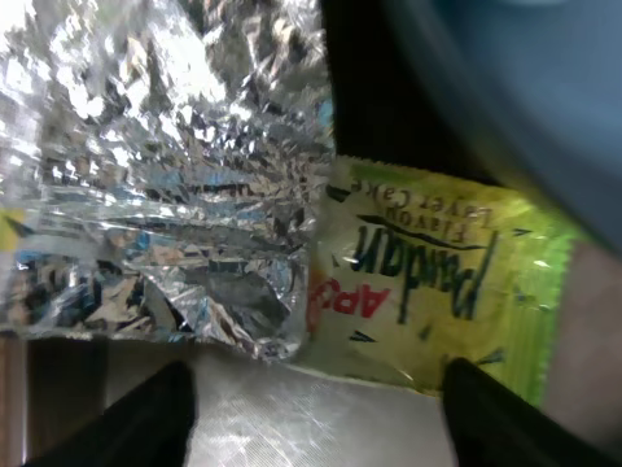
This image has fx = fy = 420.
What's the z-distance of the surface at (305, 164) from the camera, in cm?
Approx. 7.2 cm.
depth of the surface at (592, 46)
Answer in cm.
Approx. 10.7 cm.
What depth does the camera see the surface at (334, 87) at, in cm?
Approx. 10.3 cm.
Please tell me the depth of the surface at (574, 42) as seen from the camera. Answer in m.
Approx. 0.106 m.
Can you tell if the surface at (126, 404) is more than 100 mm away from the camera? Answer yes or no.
No.
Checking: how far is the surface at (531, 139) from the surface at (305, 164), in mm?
Approx. 66 mm.
